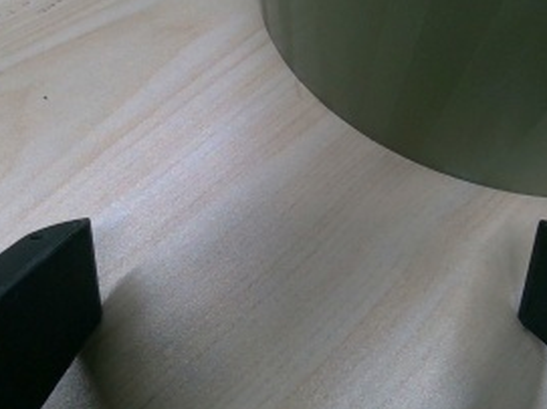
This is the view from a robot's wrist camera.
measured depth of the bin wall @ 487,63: 0.08m
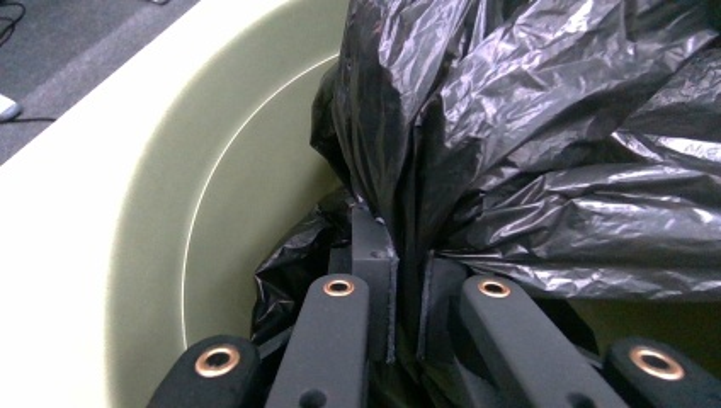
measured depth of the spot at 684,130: 0.09m
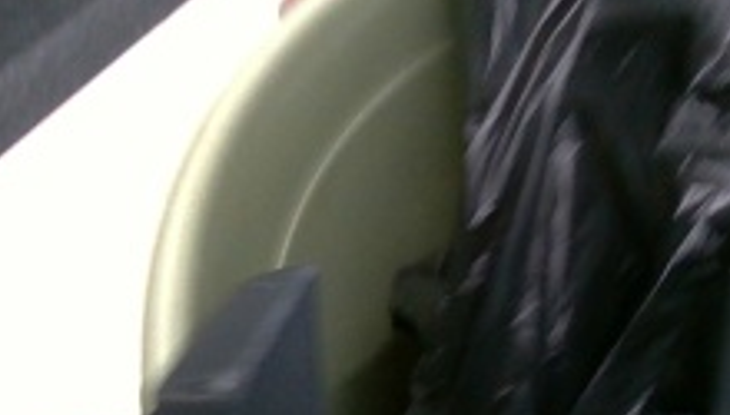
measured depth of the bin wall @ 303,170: 0.17m
